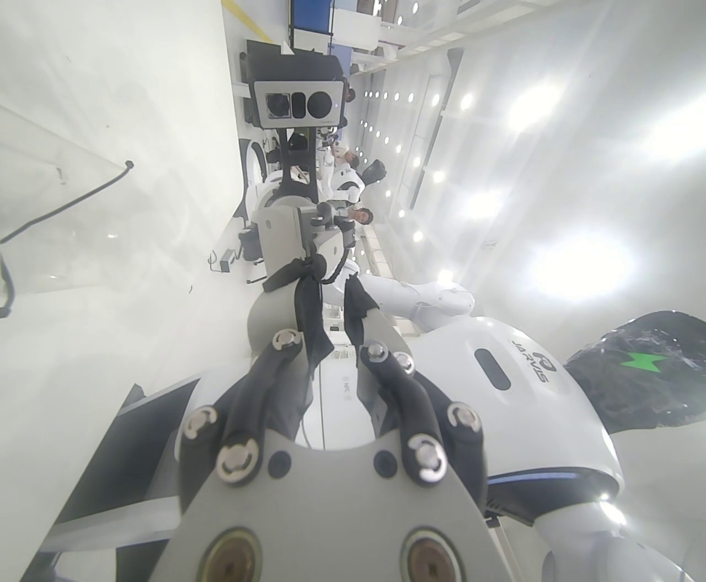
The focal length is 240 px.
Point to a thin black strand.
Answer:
(68, 205)

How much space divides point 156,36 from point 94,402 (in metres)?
0.41

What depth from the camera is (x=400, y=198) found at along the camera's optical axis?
20.199 feet

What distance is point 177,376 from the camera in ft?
5.42

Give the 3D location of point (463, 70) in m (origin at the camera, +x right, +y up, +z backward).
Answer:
(2.303, 4.075, -4.584)

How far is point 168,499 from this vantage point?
1.076 ft

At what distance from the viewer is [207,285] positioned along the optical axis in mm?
2014

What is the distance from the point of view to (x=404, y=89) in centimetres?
567.2

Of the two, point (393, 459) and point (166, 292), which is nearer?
point (393, 459)

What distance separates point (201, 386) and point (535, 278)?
15.081 feet

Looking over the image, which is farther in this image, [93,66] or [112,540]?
[112,540]

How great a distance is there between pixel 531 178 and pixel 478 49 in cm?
263.8

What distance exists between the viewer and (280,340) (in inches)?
3.69

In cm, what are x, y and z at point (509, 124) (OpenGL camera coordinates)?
(270.4, 262.7, -391.3)

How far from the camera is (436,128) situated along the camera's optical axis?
5132mm

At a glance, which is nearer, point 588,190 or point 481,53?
point 588,190

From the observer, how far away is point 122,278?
0.26 meters

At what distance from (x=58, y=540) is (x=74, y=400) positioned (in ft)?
1.32
